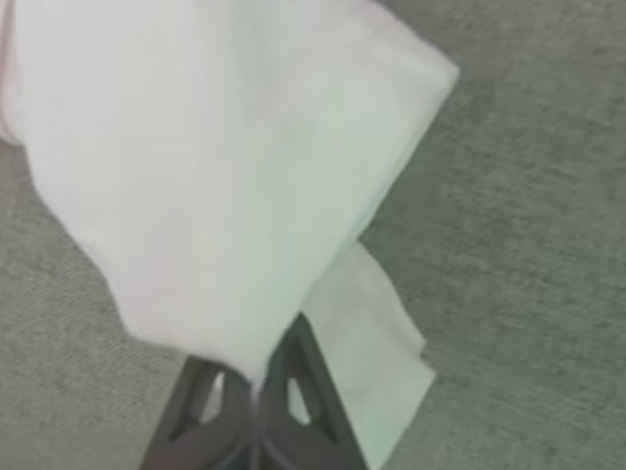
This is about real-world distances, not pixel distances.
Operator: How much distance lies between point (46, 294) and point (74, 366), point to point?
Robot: 0.016 m
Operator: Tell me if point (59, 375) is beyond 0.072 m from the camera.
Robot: Yes
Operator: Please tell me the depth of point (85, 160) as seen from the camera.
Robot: 0.098 m
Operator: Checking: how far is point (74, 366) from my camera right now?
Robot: 0.158 m
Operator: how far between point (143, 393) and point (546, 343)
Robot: 0.078 m
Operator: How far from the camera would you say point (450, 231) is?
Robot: 0.134 m
